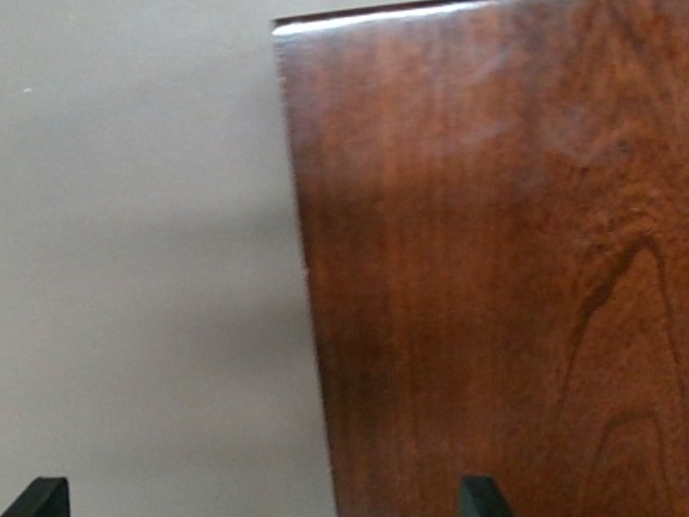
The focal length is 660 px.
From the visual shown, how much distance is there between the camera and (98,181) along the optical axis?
1.621 ft

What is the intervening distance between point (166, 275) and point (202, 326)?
0.051m

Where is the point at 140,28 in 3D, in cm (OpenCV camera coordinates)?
(-14.7, -16.6, 46.5)

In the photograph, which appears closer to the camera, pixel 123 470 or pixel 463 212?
pixel 463 212

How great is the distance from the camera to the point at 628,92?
0.953ft

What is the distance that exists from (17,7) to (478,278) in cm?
38.1

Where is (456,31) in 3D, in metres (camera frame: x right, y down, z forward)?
(0.047, -0.096, 0.280)

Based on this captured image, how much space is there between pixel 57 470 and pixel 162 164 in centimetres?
28.6

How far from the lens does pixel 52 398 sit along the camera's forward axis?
0.542 metres

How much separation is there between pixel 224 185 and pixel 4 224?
0.578ft

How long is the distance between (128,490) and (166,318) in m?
0.166

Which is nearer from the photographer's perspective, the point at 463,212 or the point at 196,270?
the point at 463,212

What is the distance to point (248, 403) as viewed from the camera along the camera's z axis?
55.1cm

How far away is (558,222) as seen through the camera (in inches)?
12.00

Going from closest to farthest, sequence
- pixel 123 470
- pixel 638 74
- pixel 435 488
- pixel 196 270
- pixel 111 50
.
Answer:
pixel 638 74 → pixel 435 488 → pixel 111 50 → pixel 196 270 → pixel 123 470

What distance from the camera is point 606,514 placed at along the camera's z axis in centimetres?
35.1

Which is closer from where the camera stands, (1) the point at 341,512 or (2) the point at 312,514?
(1) the point at 341,512

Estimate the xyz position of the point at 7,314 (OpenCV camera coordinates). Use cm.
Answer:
(-27.3, 4.6, 52.0)

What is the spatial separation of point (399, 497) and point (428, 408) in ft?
0.170

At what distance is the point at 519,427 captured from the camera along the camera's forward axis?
1.094 ft

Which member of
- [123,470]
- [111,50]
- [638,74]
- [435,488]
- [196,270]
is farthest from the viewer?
[123,470]

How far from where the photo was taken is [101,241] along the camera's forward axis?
1.664ft

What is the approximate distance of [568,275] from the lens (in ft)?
1.024
